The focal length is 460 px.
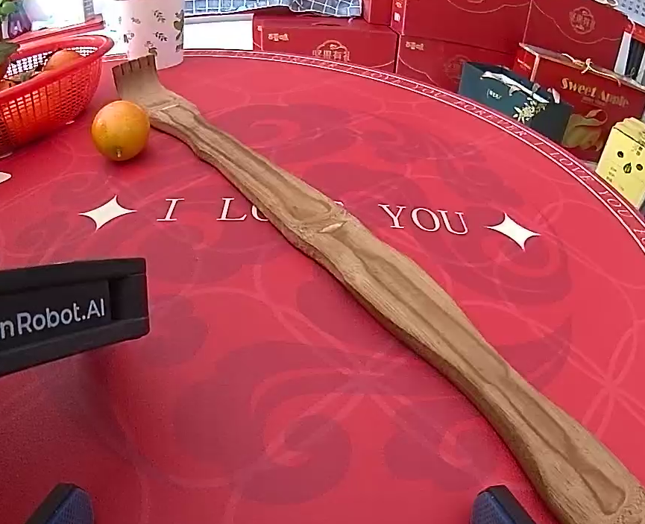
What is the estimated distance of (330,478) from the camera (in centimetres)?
11.2

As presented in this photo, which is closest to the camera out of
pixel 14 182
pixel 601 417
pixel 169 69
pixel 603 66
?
pixel 601 417

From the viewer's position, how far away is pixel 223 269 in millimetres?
172

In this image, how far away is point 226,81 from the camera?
34.9 centimetres

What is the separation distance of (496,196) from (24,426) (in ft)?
0.779

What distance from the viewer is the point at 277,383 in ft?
0.440

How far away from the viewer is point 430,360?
14.2 centimetres

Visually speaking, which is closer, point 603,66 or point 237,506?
point 237,506

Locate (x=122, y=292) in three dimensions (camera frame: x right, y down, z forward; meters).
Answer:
(-0.046, 0.006, 0.099)

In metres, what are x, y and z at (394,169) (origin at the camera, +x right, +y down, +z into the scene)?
(0.039, -0.051, 0.245)

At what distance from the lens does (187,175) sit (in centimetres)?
22.7

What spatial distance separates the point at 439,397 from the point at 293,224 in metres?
0.088

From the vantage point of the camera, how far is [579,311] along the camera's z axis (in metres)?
0.172

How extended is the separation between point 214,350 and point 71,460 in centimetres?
5.7

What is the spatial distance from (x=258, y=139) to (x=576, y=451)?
22.5cm

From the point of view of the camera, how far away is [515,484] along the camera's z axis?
113mm

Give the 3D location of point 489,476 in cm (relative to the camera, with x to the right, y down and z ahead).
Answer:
(4.9, 5.8, 11.4)

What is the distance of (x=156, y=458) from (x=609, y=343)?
0.173m

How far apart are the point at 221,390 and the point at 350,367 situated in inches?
1.60

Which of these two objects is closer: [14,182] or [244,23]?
[14,182]

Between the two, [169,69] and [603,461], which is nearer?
[603,461]

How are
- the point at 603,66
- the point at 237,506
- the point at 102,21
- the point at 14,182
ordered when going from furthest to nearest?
the point at 102,21, the point at 603,66, the point at 14,182, the point at 237,506

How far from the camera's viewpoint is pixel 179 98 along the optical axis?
0.963 ft
